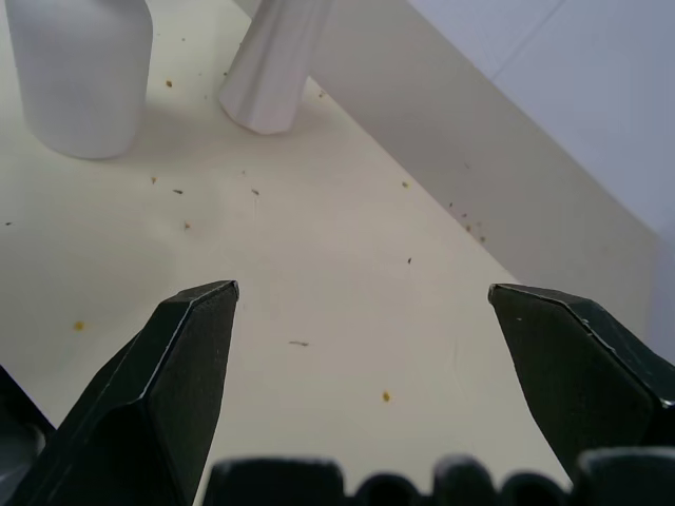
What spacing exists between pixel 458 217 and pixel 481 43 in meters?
0.415

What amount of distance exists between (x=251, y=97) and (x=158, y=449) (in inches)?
14.23

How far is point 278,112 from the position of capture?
394mm

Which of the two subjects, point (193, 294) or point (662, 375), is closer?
point (662, 375)

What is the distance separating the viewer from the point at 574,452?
0.072 metres

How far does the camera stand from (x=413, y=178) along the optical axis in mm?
478

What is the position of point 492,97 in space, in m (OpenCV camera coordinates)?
(0.275, -0.267, 0.710)

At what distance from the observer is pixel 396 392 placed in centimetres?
30.6

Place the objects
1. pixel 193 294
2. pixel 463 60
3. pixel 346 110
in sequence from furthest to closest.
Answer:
1. pixel 463 60
2. pixel 346 110
3. pixel 193 294

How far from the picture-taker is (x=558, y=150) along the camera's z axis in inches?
27.93

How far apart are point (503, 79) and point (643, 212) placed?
341 mm

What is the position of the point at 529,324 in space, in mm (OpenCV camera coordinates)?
(42, 15, 87)

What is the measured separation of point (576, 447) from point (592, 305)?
0.025 meters

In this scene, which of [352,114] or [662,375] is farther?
[352,114]

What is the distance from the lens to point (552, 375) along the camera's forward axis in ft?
0.257

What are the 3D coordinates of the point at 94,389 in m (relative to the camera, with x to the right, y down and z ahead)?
(-0.035, 0.020, 0.060)

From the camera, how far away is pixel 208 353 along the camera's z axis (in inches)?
3.21

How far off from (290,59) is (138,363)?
345 mm

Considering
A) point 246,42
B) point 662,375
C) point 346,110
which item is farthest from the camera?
point 346,110

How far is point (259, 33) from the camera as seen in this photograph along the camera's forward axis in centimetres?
34.3

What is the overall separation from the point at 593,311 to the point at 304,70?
0.352 metres

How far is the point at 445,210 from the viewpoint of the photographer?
47.3 cm

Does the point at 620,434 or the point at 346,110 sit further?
the point at 346,110
